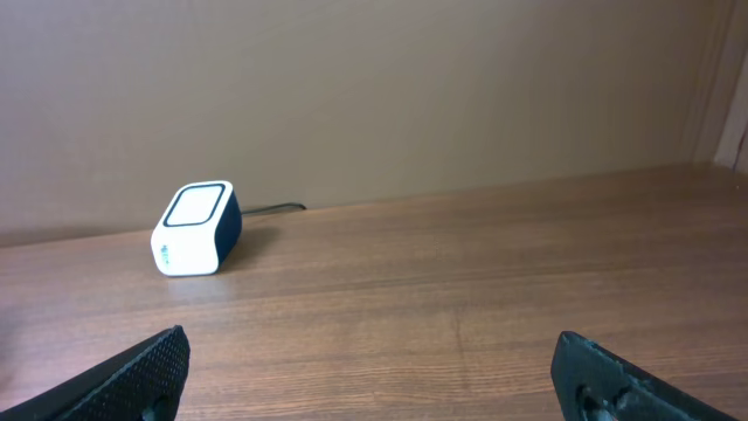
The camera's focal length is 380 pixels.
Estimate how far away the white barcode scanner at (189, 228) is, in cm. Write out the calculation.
Actual span ≈ 11.0 cm
Opposite edges: (156, 228), (241, 228)
Span in pixels = 241 − 156 = 85 px
Depth = focal length × actual span ÷ span in pixels = 380 × 11.0 ÷ 85 = 49.2 cm
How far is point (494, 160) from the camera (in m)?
0.61
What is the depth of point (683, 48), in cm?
53.8
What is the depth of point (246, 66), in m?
0.55
